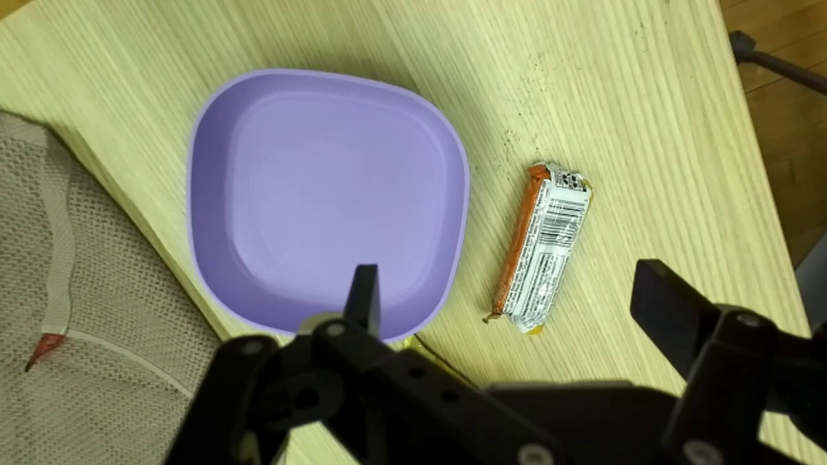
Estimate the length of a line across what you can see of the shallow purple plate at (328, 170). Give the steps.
Physical size ≈ 18.4 cm
Opposite edges: (187, 194), (466, 214)
Size in the image = sqrt((466 - 187)^2 + (214 - 194)^2) = 280 px
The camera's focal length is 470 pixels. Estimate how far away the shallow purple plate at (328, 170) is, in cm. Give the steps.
Depth = focal length * physical size / size in the image = 470 * 18.4 / 280 = 30.9 cm
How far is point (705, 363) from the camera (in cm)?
9.0
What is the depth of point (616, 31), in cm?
30.0
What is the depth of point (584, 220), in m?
0.339
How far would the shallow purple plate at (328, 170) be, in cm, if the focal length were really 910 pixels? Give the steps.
Depth = focal length * physical size / size in the image = 910 * 18.4 / 280 = 59.8 cm
